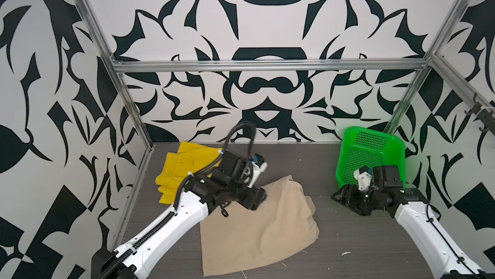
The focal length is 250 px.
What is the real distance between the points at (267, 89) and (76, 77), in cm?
68.0
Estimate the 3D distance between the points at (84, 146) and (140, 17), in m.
0.48
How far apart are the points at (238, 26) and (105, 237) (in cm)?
91.8
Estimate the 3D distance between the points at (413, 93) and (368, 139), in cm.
26.5
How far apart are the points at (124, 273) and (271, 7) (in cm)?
86.4
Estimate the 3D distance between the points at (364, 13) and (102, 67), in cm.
96.3
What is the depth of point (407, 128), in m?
1.11
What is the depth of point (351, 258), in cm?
88.2
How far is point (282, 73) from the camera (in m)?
1.01
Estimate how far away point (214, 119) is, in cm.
116.9
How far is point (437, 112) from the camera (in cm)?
92.5
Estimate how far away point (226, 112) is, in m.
1.16
